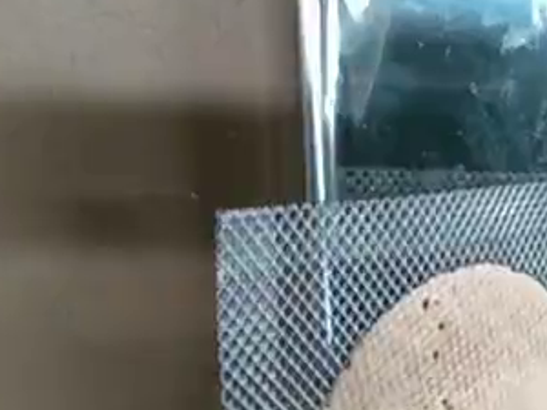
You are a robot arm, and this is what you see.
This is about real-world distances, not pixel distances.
Measured point to point, the spot at [95, 166] and the spot at [312, 119] are 0.048 metres apart.
The distance from the camera to the spot at [113, 363] is 0.165 metres.
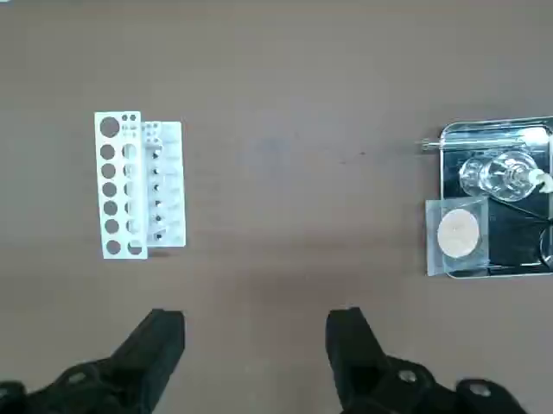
Measured point to point, the spot at [403, 187] and the spot at [68, 228] are 0.605 metres apart.
The distance from the camera to the spot at [68, 228] is 0.608 metres.
